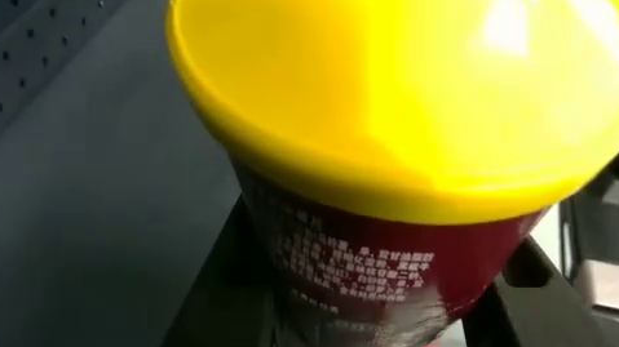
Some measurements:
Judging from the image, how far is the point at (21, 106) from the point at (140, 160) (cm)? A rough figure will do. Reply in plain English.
Straight line: 10 cm.
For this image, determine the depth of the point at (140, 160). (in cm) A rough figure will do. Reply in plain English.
Approximately 29 cm.
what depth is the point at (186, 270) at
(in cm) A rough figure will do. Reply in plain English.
Roughly 25 cm.
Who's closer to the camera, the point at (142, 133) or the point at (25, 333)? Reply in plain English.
The point at (25, 333).
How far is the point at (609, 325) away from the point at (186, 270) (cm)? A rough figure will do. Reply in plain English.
Around 42 cm.
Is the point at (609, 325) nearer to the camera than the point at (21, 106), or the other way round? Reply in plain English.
It's the point at (21, 106).
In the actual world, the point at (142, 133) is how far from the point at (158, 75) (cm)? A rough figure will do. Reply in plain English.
Roughly 6 cm.
